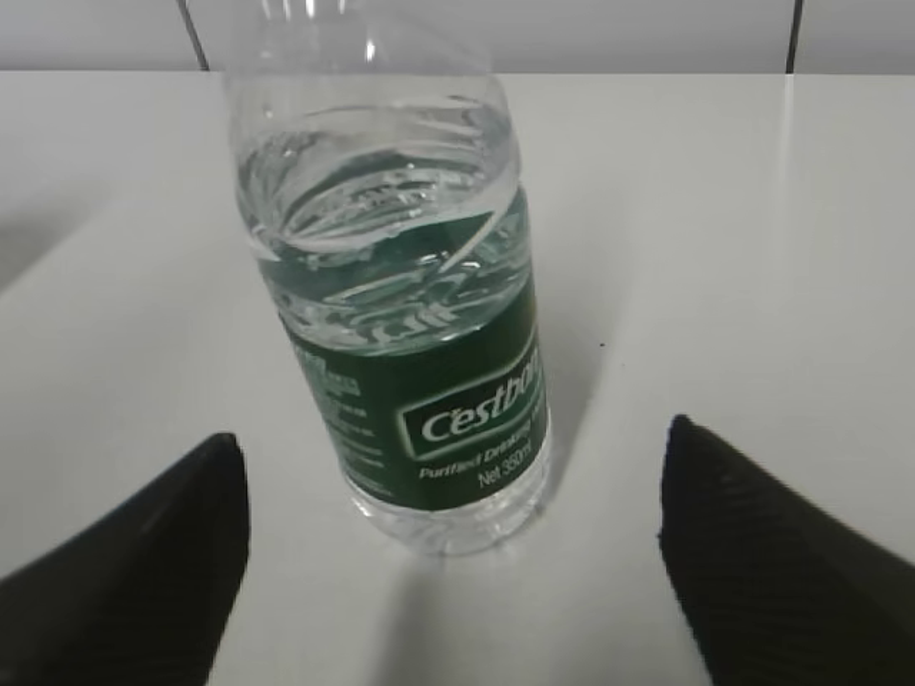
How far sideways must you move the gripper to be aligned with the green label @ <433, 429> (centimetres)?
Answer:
Left by 0.4 centimetres.
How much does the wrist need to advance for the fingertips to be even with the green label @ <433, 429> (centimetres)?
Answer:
3.1 centimetres.
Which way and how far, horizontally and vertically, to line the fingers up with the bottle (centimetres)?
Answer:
Left by 1.3 centimetres; up by 3.8 centimetres.
